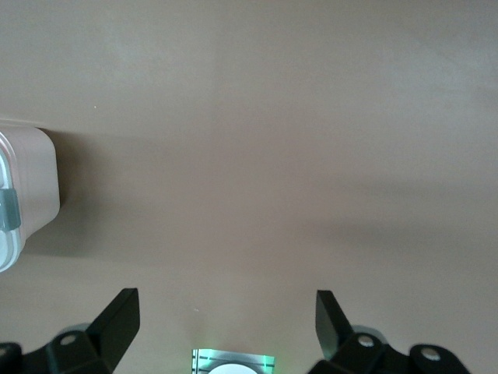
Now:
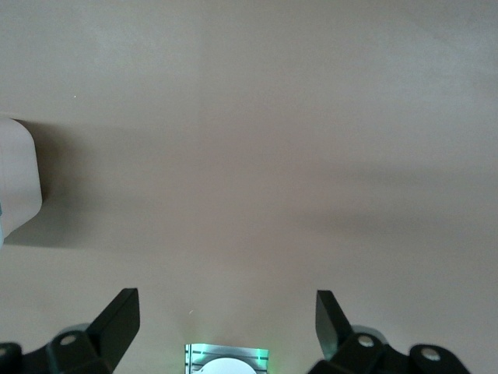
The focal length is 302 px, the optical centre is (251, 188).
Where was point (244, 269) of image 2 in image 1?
[252, 276]
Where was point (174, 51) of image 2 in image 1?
[190, 65]
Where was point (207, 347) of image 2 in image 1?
[213, 352]
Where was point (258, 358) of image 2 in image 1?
[264, 364]
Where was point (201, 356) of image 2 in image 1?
[207, 362]
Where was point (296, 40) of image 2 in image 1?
[305, 56]
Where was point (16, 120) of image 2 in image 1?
[40, 128]
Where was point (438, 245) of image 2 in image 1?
[443, 255]
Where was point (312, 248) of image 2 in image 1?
[319, 256]
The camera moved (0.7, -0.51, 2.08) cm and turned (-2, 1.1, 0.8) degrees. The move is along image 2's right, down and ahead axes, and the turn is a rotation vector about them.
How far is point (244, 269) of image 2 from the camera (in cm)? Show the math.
Same point in image 1: (252, 276)
Lens distortion: small
Without the rotation = (252, 276) rotated by (2, -1.1, -0.8) degrees = (247, 265)
Shift in y = 265 - 269 = -4 px, too small to triangulate
Estimated depth ≈ 62.9 cm
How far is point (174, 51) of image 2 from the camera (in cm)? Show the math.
Same point in image 1: (190, 65)
Lens distortion: small
Without the rotation = (190, 65) rotated by (2, -1.1, -0.8) degrees = (181, 53)
Shift in x = 181 - 174 = 7 px, too small to triangulate
Estimated depth ≈ 50.4 cm
